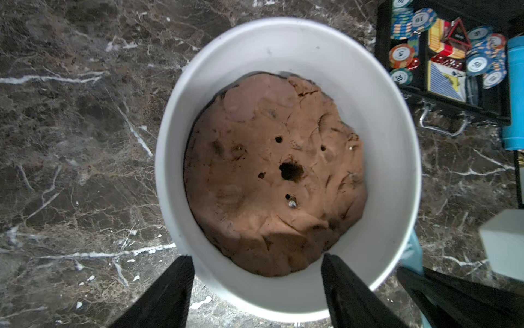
The lumpy brown mound at column 272, row 170, relative to the gripper: left side or right side? right
Quick check: fingertips to the lumpy brown mound at column 272, row 170, along the approach axis, how far? In m, please. 0.081
